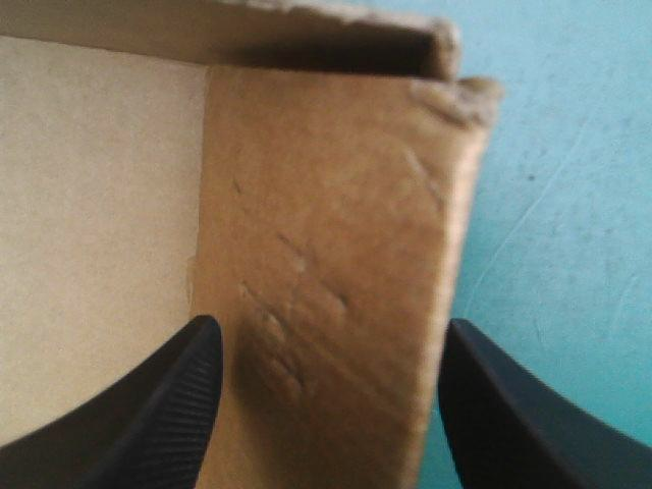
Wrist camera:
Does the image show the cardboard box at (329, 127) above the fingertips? yes
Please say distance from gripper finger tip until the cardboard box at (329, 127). roughly 5.8 centimeters
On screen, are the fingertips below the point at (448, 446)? no
